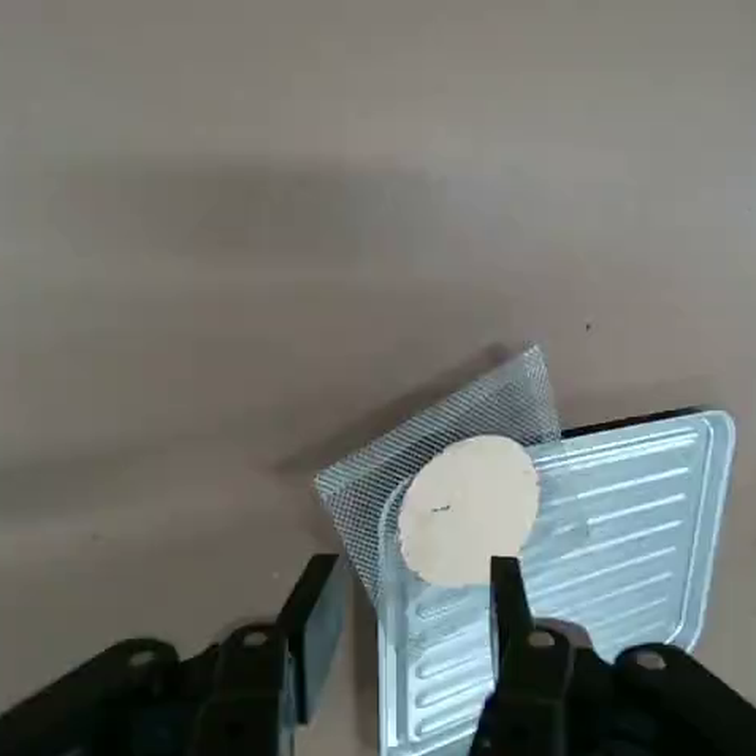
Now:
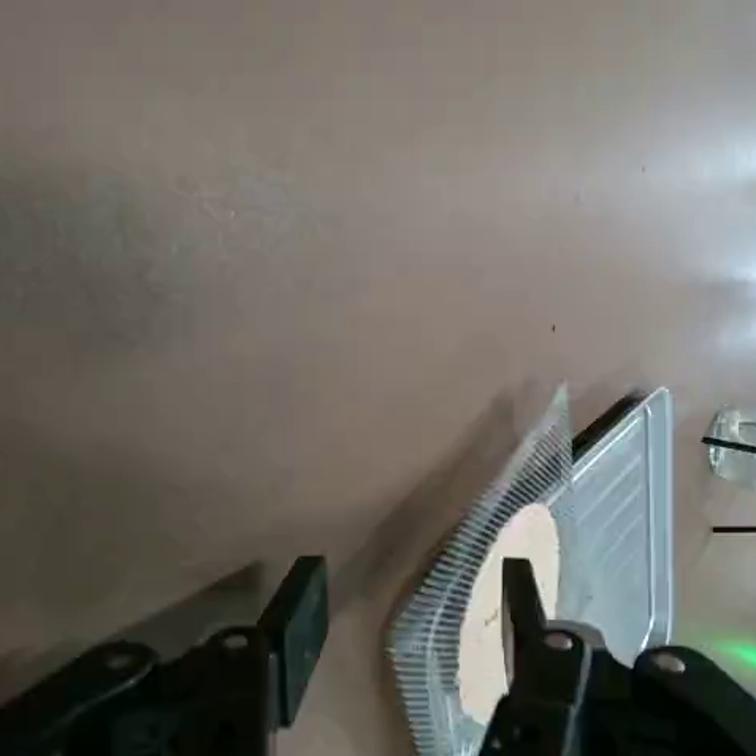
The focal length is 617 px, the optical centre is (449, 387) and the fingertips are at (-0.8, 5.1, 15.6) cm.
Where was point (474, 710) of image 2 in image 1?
[420, 569]
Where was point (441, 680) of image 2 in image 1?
[380, 528]
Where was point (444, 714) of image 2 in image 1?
[385, 555]
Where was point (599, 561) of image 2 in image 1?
[607, 540]
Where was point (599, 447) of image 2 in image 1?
[620, 436]
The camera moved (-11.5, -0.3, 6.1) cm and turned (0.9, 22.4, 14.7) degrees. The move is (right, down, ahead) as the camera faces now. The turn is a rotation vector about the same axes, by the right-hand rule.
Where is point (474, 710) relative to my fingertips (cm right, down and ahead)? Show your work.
Same point in image 1: (420, 569)
Lens distortion: small
With the camera's turn undone = (420, 569) rotated by (-0.9, -22.4, -14.7) degrees = (218, 630)
Disparity in x = 218 - 474 = -256 px
Pixels from centre = 218 - 449 = -231 px
Depth = (focal length * move right - pixels from centre * move ahead) / disparity = (617 * (-11.5) - (-231) * 6.1) / (-256) = (-7095.5 - (-1409.1)) / (-256) = -5686.4 / (-256) = 22.2 cm
Right of the camera = (x - centre x) * depth / focal length = (474 - 449) * 22.2 / 617 = 0.9 cm
Down from the camera = (y - centre y) * depth / focal length = (710 - 387) * 22.2 / 617 = 11.6 cm
Offset = (right, down, depth) - fingertips = (0.9, 11.6, 22.2) - (-0.8, 5.1, 15.6) = (1.7, 6.5, 6.6) cm
Between the fingers? no
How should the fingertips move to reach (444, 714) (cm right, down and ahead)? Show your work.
Same point in image 1: (385, 555)
Lens distortion: small
With the camera's turn undone = (385, 555) rotated by (-0.9, -22.4, -14.7) degrees = (174, 631)
Disparity in x = 174 - 444 = -270 px
Pixels from centre = 174 - 449 = -275 px
Depth = (focal length * move right - pixels from centre * move ahead) / disparity = (617 * (-11.5) - (-275) * 6.1) / (-270) = (-7095.5 - (-1677.5)) / (-270) = -5418 / (-270) = 20.1 cm
Right of the camera = (x - centre x) * depth / focal length = (444 - 449) * 20.1 / 617 = -0.2 cm
Down from the camera = (y - centre y) * depth / focal length = (714 - 387) * 20.1 / 617 = 10.7 cm
Offset = (right, down, depth) - fingertips = (-0.2, 10.7, 20.1) - (-0.8, 5.1, 15.6) = (0.6, 5.6, 4.5) cm
Between the fingers? no
